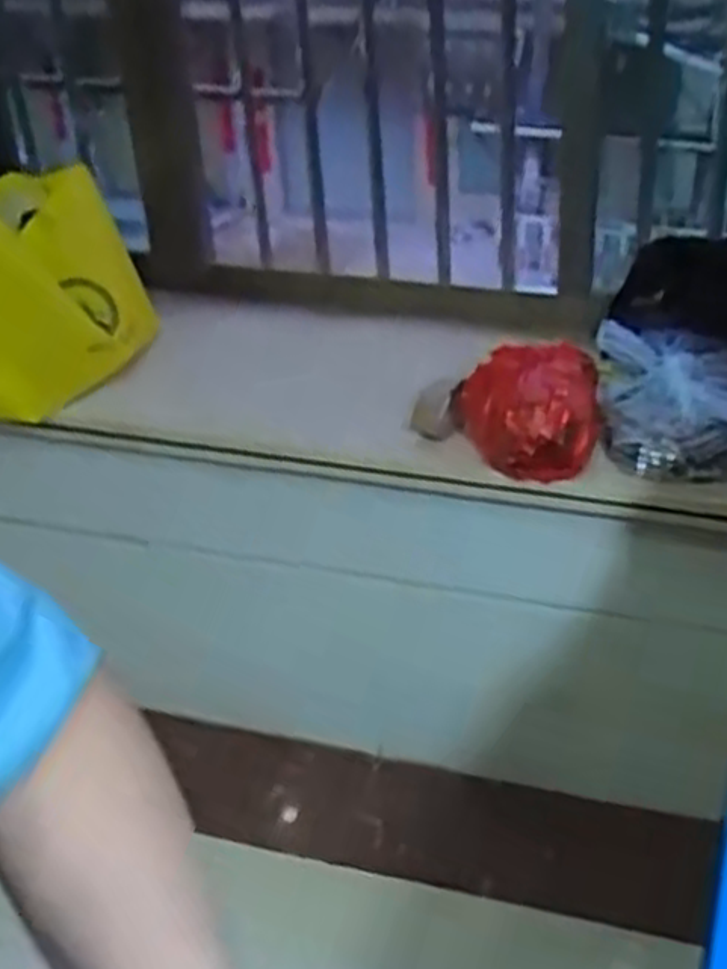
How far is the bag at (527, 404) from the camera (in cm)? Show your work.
Opposite edges: (454, 410), (600, 410)
Actual size ≈ 16.5 cm
Apparent size = 600 − 454 = 146 px
Focal length ≈ 1030 px
Depth = focal length × actual size / apparent size = 1030 × 16.5 / 146 = 116.4 cm
